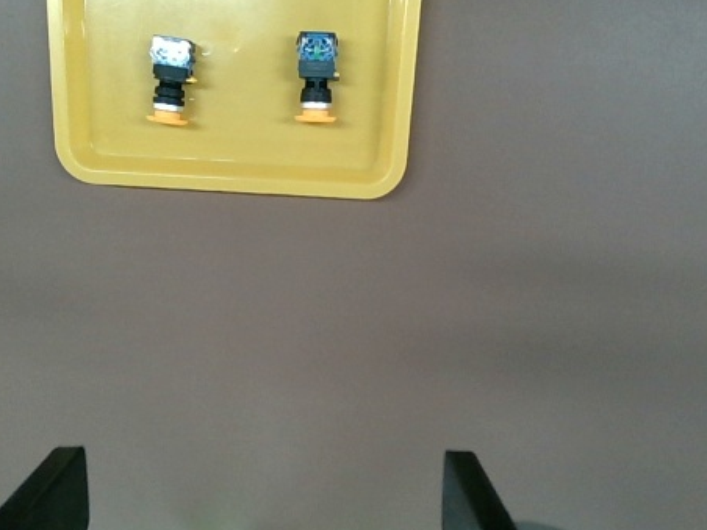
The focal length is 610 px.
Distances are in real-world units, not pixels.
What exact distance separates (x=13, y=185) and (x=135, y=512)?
40.1 cm

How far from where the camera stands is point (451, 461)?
0.145 m

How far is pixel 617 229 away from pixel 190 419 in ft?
1.622

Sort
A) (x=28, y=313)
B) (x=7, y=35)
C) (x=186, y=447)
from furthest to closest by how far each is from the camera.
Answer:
(x=186, y=447) → (x=28, y=313) → (x=7, y=35)

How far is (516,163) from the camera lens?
0.597 metres

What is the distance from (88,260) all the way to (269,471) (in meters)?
0.310

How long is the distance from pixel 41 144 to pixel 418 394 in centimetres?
47.1

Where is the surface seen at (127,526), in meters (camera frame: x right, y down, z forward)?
(-0.269, 0.311, 0.711)

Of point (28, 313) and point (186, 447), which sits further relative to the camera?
point (186, 447)

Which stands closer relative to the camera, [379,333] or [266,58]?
[266,58]

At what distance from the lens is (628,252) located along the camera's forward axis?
2.052 feet

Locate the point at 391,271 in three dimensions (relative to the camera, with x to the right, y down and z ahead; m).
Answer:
(0.038, 0.006, 0.627)

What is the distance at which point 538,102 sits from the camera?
1.908 feet

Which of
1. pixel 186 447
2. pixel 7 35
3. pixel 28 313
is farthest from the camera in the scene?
pixel 186 447

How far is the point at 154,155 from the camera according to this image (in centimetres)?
58.9

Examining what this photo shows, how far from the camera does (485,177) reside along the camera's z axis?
1.971ft

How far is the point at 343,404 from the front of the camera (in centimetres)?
66.9

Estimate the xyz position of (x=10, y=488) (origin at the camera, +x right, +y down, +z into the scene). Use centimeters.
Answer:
(-40.7, 26.6, 69.5)

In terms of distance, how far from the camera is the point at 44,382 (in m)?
0.656

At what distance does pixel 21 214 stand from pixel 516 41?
1.711ft

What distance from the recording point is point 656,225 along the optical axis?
2.028ft

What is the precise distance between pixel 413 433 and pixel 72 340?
0.388 m

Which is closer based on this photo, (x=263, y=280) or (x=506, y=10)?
(x=506, y=10)
